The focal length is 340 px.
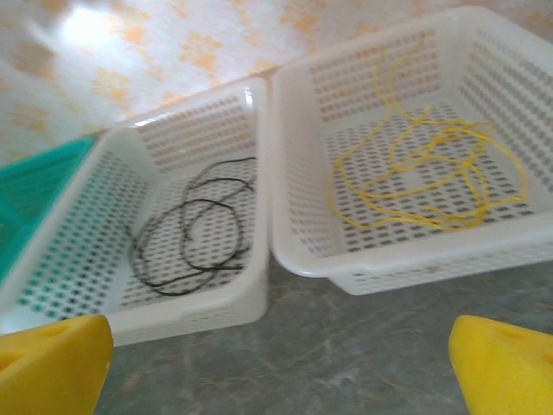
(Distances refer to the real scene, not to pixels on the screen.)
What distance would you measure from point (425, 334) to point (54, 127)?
22.52 inches

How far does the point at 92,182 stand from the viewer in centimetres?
43.7

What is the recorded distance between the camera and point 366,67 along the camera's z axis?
453 millimetres

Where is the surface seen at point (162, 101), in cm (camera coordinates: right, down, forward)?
(-17.4, -15.3, 49.9)

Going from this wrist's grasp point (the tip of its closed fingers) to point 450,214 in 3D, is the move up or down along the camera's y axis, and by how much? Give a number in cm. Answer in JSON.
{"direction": "up", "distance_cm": 2.5}

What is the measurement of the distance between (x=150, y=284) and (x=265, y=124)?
22.3cm

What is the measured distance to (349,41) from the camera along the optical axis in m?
0.450

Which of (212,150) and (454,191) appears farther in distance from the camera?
(212,150)

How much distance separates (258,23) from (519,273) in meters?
0.400

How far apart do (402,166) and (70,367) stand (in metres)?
0.381

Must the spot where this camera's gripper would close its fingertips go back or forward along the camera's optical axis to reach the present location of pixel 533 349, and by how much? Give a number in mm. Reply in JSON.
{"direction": "back", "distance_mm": 23}

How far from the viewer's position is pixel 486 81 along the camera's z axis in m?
0.382

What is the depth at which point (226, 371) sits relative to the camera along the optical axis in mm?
300

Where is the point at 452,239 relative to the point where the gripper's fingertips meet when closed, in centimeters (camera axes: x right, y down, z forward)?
(10.2, -1.4, 10.7)

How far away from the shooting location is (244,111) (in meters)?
0.485

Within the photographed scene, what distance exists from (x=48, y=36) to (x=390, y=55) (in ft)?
1.457

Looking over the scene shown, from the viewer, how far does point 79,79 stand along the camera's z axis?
470mm

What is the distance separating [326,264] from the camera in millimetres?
217

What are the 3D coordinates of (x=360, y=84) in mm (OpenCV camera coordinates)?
(112, -166, 466)

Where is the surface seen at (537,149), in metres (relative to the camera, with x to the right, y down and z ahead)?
(0.239, -0.051, 0.310)

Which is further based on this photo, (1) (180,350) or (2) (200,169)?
(2) (200,169)

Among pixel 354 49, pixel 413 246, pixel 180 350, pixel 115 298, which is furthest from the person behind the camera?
pixel 354 49

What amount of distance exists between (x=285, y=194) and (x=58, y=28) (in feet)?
1.274

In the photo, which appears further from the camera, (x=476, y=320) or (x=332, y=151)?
(x=332, y=151)

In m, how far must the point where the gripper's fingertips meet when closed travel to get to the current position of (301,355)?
0.217

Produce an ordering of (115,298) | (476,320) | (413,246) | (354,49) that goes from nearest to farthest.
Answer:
(476,320), (413,246), (115,298), (354,49)

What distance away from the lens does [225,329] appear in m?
0.329
